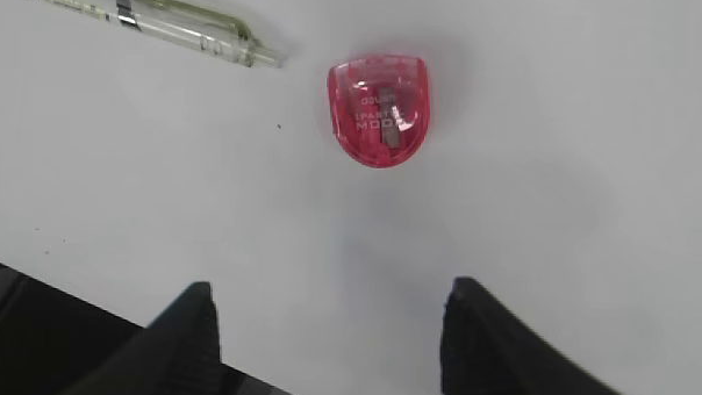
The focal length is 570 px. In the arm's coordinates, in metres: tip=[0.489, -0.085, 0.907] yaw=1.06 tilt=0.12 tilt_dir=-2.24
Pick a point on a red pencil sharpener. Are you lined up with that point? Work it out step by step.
Red pencil sharpener: pixel (380, 110)
Going straight down, the gripper lands at: (352, 140)
Offset right in the picture ≈ 0.010 m
Offset up in the picture ≈ 0.011 m
Picture right, in the arm's axes = (cos(yaw), sin(yaw)) = (cos(1.06), sin(1.06)) = (0.489, 0.872)
Picture up, in the arm's axes = (-sin(yaw), cos(yaw)) = (-0.872, 0.489)
Move = offset right × picture right + offset up × picture up = 0.010 × (0.489, 0.872) + 0.011 × (-0.872, 0.489) = (-0.005, 0.014) m
Target = tip + move = (0.489, -0.085) + (-0.005, 0.014) = (0.484, -0.071) m
Length of the move = √((-0.005)² + 0.014²) = 0.015 m
Lined up (within 0.02 m)? 0.015 < 0.02, so yes
